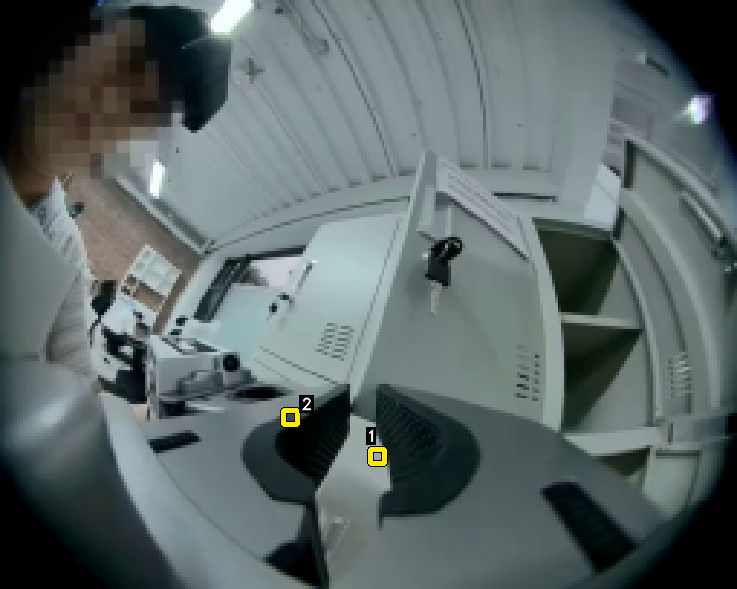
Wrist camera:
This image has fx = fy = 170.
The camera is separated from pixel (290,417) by 51 millimetres.
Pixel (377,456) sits 194 millimetres from the camera.
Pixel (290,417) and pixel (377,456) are 231 millimetres apart.
